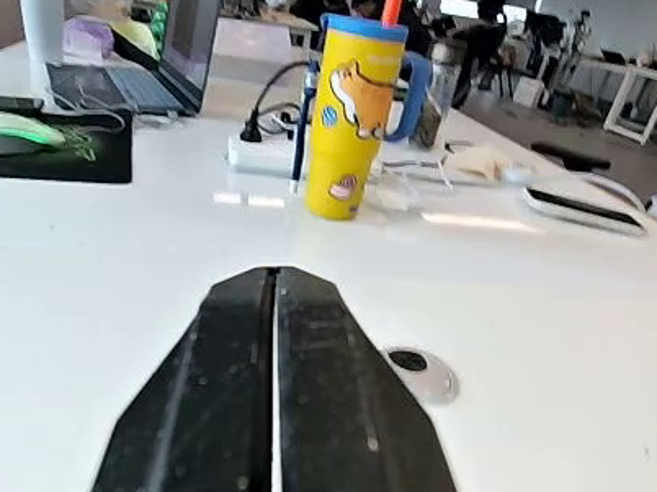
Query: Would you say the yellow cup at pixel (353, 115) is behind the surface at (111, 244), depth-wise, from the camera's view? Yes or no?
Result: yes
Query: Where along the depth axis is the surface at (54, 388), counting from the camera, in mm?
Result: Roughly 273 millimetres from the viewpoint.
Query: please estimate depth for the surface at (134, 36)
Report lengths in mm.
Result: Maybe 1247 millimetres.
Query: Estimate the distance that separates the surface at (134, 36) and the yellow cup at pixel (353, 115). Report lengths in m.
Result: Around 0.983 metres.
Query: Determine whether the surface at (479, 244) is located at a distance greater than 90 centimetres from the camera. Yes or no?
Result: no
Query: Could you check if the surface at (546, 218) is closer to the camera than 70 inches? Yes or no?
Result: yes
